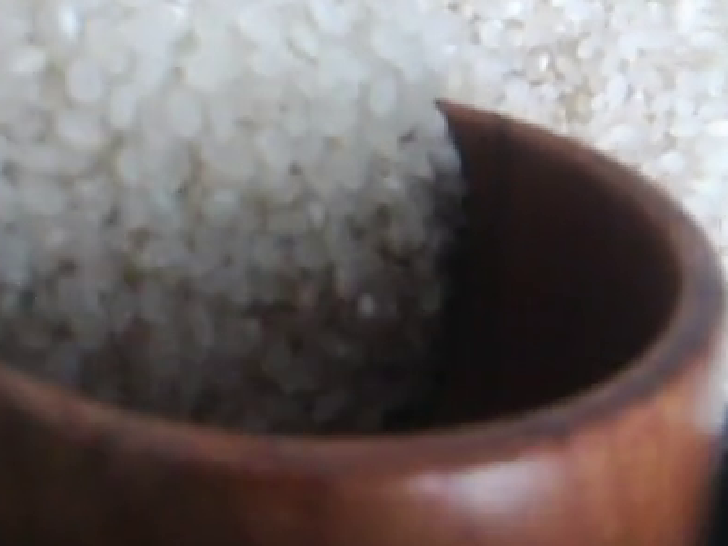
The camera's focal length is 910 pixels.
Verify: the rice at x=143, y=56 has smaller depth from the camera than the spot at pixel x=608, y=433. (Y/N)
N
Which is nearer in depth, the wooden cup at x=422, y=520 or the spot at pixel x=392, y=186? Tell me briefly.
The wooden cup at x=422, y=520 is the nearer one.
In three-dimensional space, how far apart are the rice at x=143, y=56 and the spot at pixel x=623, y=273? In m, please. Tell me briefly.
I get 0.055 meters.
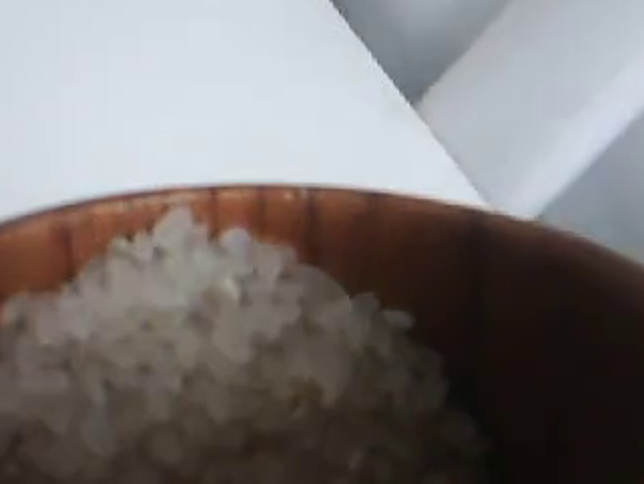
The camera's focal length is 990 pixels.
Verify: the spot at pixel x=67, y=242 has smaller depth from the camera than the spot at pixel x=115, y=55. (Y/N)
Y
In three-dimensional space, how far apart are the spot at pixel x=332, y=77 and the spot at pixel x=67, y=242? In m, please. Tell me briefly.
I get 0.397 meters.
